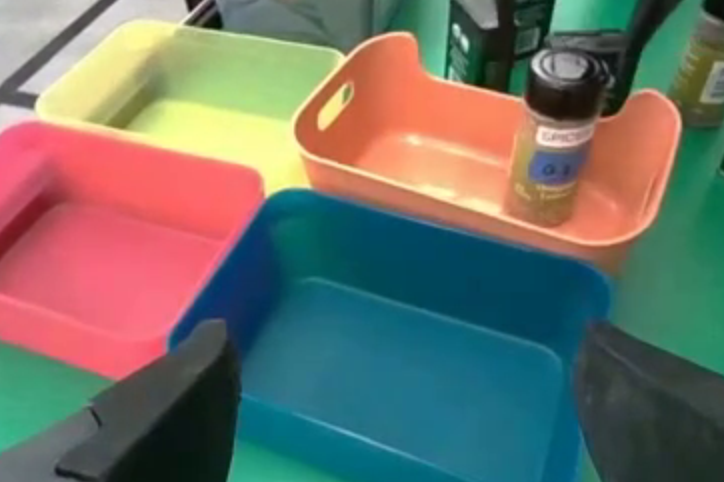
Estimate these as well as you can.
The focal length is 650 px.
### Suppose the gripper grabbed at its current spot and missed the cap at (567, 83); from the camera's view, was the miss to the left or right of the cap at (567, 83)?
left

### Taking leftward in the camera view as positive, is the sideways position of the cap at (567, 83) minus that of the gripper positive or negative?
negative

